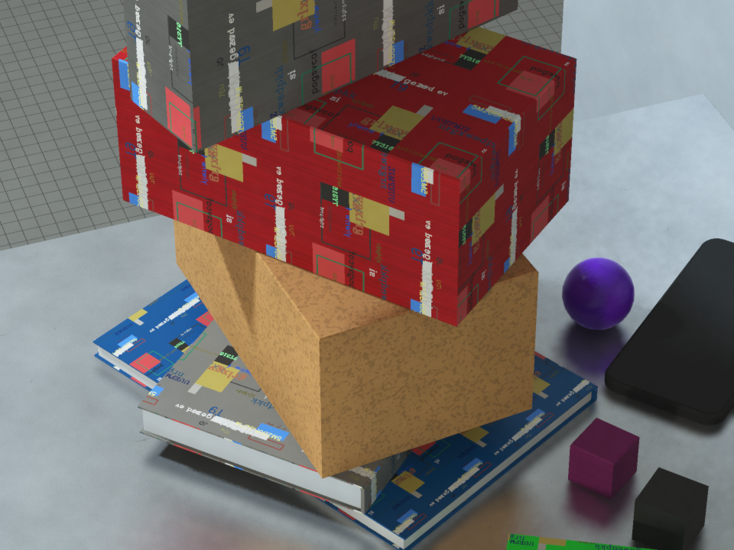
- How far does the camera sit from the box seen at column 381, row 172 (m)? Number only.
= 1.19
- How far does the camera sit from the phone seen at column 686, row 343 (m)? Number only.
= 1.39
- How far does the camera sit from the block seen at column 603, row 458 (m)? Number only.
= 1.29
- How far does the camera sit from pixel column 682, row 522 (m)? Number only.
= 1.26
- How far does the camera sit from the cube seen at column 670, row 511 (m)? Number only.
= 1.26
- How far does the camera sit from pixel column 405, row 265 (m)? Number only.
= 1.22
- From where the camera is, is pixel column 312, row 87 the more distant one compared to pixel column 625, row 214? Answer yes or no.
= no
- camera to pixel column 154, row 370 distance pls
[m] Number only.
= 1.37
